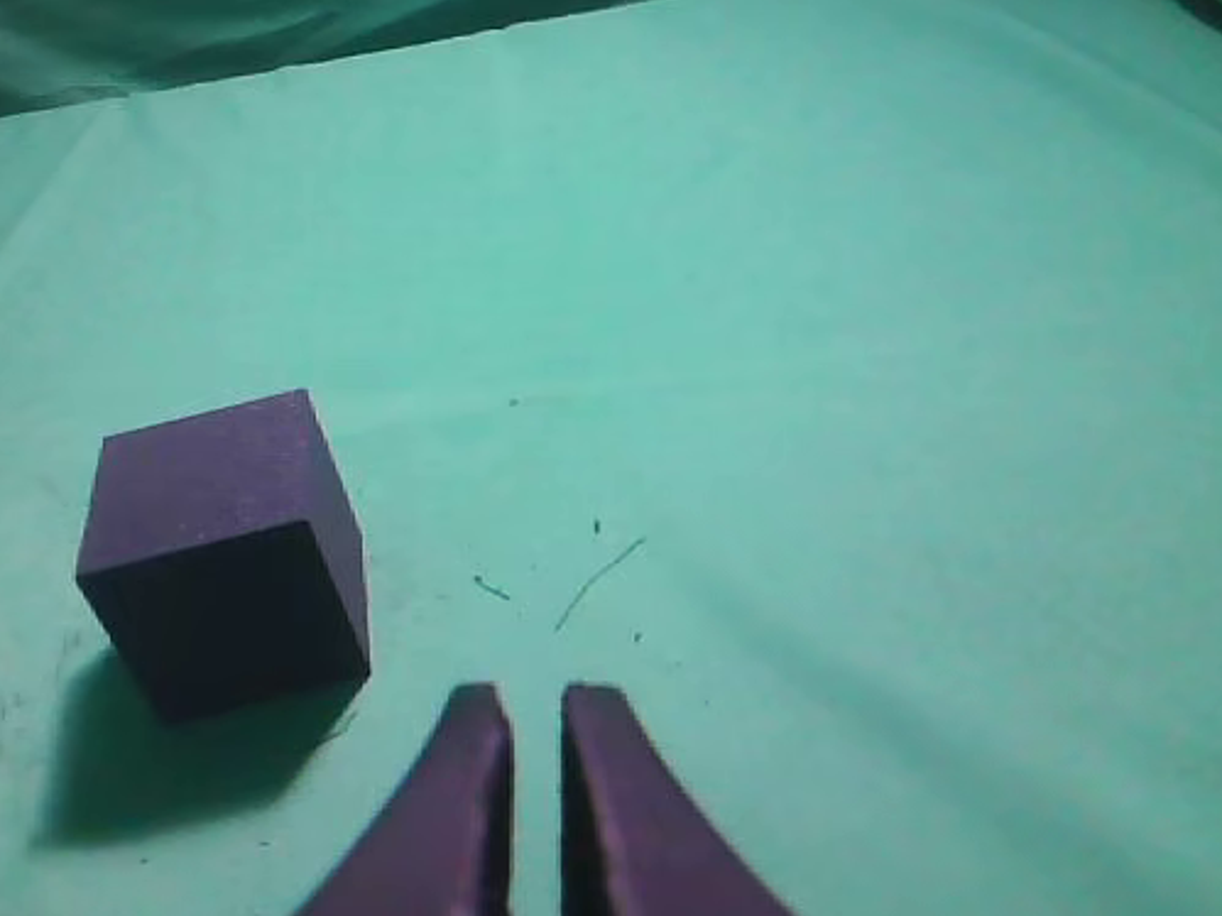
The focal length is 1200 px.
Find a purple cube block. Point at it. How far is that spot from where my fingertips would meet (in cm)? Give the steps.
Where the fingertips would meet: pixel (522, 673), depth ≈ 12.1 cm
Purple cube block: pixel (221, 569), depth ≈ 28.3 cm
Ahead = object depth − fingertip depth = 28.3 − 12.1 = 16.2 cm
Right of the fingertips ≈ -7.2 cm
Down from the fingertips ≈ 0.9 cm
Straight-line distance = √(ahead² + right² + down²) = √(16.2² + (-7.2)² + 0.9²) = 17.8 cm
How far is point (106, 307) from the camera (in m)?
0.50
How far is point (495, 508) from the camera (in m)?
0.35
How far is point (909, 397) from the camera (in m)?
0.36
